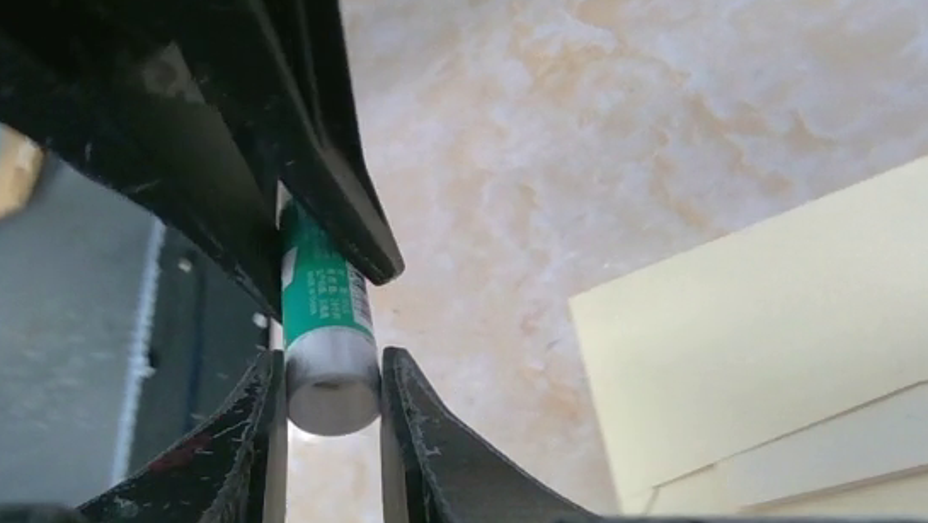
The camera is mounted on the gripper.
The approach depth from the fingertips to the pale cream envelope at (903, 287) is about 0.082 meters.
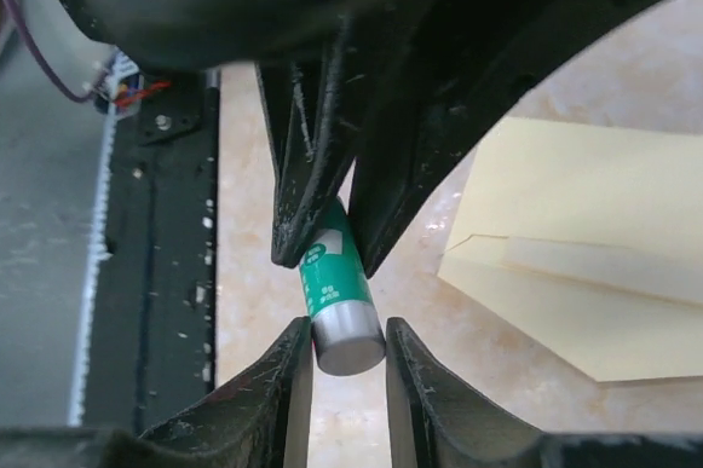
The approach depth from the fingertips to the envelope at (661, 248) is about 0.122 meters.
